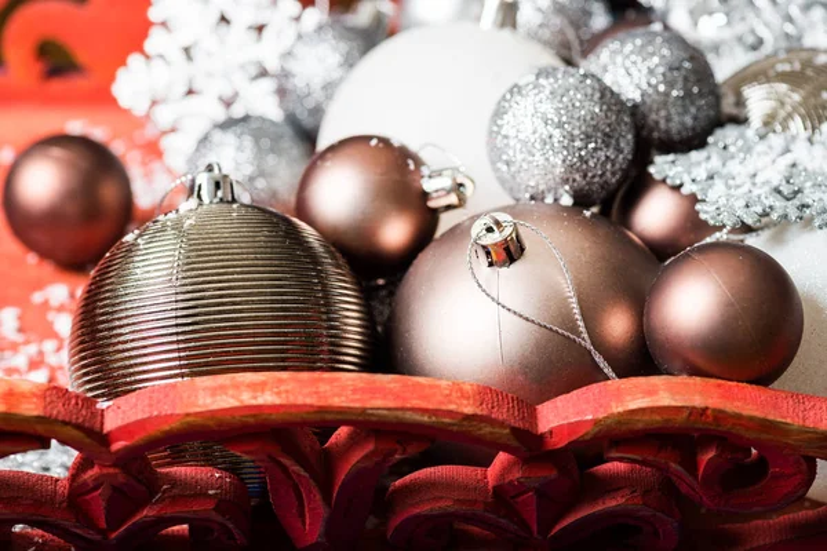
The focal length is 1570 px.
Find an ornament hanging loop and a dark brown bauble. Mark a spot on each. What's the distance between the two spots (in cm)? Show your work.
Ornament hanging loop: at (494, 237), depth ~ 32.8 cm
Dark brown bauble: at (532, 289), depth ~ 32.9 cm
Gap across the image ~ 1.4 cm
Depth gap = 32.9 - 32.8 = 0.1 cm
Total distance = sqrt(gap across the image**2 + depth gap**2) = sqrt(1.4**2 + 0.1**2) = 1.4 cm
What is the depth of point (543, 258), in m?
0.334
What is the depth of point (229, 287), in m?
0.328
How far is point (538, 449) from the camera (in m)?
0.300
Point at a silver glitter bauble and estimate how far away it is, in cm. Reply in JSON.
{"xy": [561, 138], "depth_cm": 35.8}
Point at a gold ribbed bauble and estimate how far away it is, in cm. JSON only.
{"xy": [215, 306], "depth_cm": 32.5}
